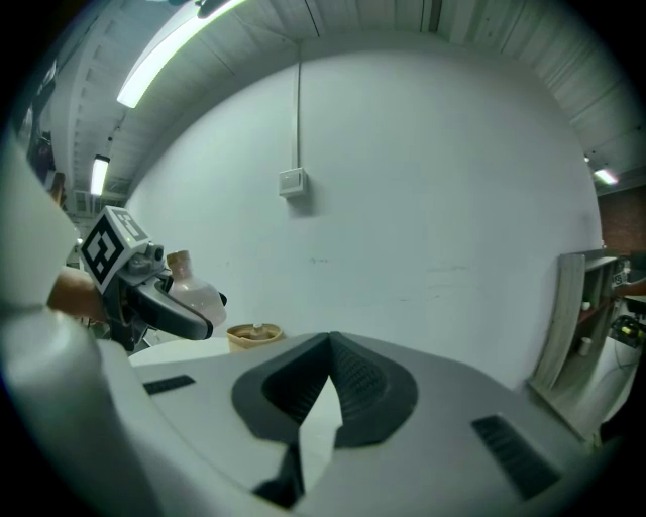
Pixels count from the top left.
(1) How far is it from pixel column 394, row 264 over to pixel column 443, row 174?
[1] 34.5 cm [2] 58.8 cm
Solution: 1
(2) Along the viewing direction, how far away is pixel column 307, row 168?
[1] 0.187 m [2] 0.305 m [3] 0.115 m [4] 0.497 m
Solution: 4
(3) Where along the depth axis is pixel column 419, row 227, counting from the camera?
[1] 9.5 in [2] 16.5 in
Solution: 2
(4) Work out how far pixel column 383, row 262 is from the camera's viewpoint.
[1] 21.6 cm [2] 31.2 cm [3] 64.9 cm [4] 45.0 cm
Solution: 4
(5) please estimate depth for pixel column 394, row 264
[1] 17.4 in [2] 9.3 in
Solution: 1
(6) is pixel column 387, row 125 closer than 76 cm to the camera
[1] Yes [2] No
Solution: 1
